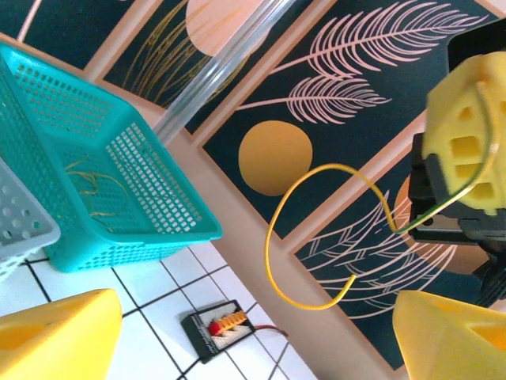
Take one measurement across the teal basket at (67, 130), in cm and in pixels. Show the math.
Real size: about 33.4 cm
Opposite edges: (51, 66), (143, 261)
Size in the image = sqrt((143 - 51)^2 + (261 - 66)^2) = 216 px
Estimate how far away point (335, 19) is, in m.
0.690
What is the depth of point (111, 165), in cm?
59.8
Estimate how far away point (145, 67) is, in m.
0.639
